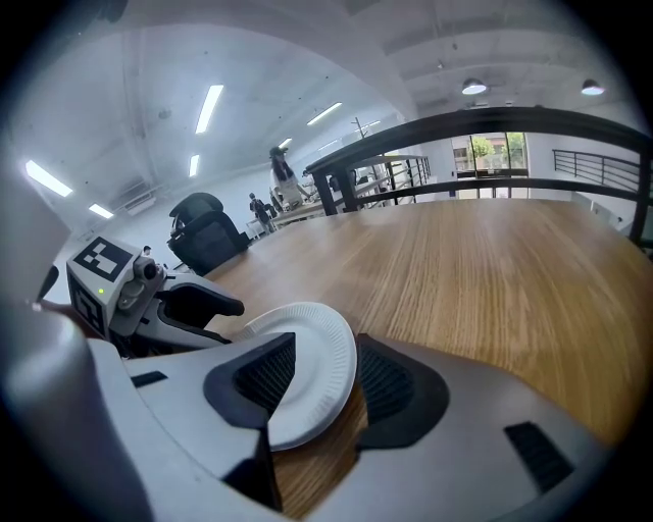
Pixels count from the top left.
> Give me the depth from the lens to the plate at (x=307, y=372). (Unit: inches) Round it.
I'd estimate 5 inches.
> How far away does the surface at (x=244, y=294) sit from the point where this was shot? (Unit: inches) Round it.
Maybe 12 inches.
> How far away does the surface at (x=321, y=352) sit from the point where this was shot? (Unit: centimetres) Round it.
Its depth is about 13 centimetres.
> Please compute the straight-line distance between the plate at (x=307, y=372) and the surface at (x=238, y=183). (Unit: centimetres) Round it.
Straight line: 652 centimetres.
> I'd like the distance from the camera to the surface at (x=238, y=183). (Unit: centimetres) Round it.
497 centimetres or so.
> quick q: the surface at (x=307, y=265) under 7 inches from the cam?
No.
